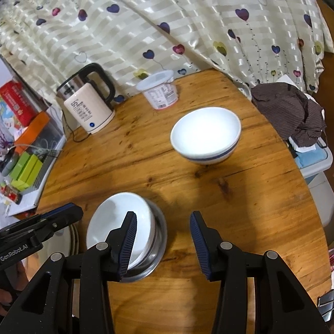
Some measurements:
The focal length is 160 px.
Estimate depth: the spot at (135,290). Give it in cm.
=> From the viewpoint of this photo, the spot at (135,290) is 18 centimeters away.
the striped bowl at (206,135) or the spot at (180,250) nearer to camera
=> Measured from the camera, the closer of the striped bowl at (206,135) and the spot at (180,250) is the spot at (180,250).
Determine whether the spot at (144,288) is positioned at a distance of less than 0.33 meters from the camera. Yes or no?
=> Yes.
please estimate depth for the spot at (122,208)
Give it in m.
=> Along the camera's viewing axis, the spot at (122,208) is 0.20 meters out.
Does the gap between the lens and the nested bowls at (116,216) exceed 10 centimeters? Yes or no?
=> Yes.
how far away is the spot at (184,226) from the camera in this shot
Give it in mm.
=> The camera sees the spot at (184,226) at a depth of 217 millimeters.
